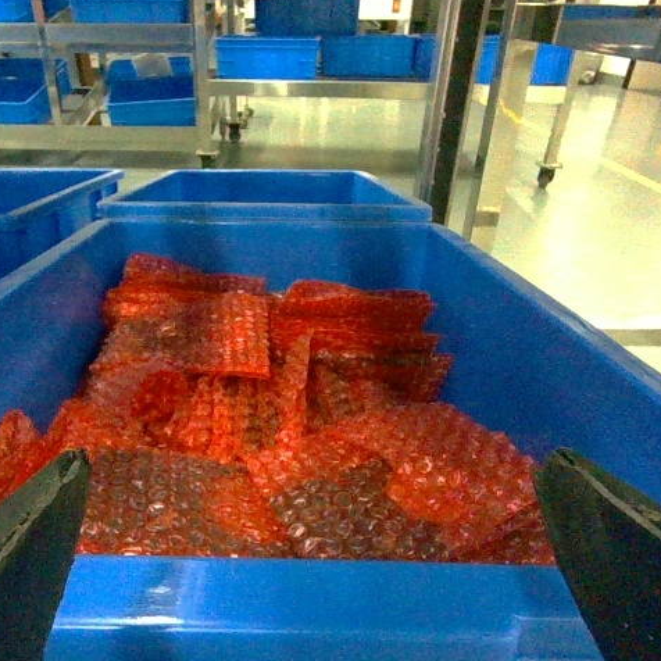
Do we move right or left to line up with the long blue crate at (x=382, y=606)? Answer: right
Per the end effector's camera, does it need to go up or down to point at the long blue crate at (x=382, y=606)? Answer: down
